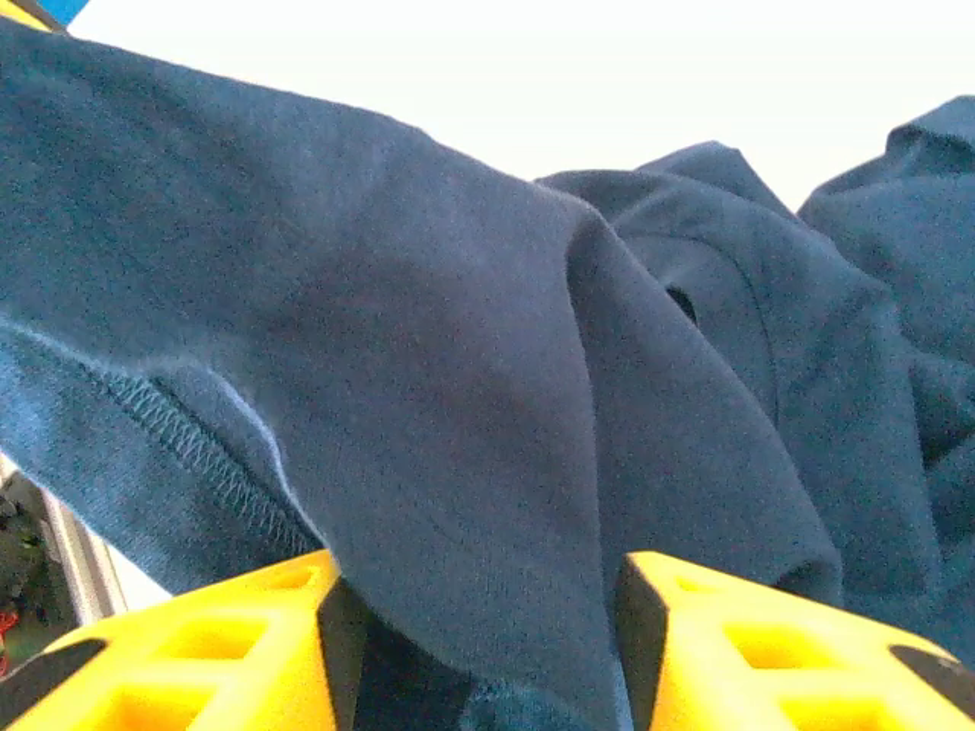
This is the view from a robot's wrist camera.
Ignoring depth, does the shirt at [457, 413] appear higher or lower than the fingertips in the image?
higher

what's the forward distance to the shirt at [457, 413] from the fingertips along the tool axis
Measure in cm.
about 0.9 cm

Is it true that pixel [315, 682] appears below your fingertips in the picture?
yes

